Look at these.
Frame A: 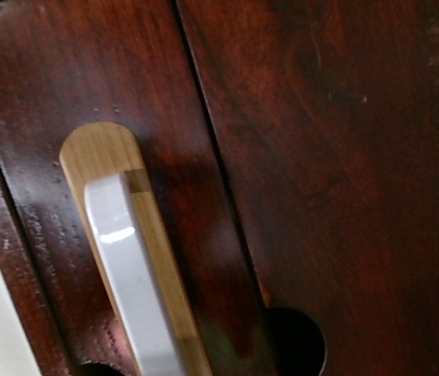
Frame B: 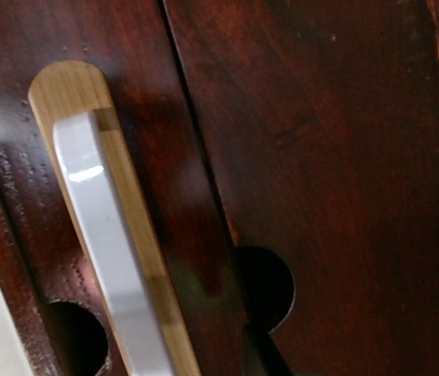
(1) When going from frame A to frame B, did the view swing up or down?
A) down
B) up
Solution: A
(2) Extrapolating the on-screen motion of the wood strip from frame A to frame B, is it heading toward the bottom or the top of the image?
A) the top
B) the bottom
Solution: A
